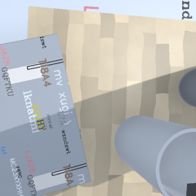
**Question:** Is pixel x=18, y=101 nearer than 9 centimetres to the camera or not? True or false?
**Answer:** False

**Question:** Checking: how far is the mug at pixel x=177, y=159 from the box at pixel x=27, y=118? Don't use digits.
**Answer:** Seventeen centimetres

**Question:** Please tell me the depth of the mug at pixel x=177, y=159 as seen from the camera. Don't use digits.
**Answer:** Twenty-six centimetres

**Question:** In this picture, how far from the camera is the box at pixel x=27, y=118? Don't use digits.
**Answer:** Twenty-two centimetres

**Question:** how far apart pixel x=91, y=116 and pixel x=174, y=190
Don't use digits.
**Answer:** Twelve centimetres

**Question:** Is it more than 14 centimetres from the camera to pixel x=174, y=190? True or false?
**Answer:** True

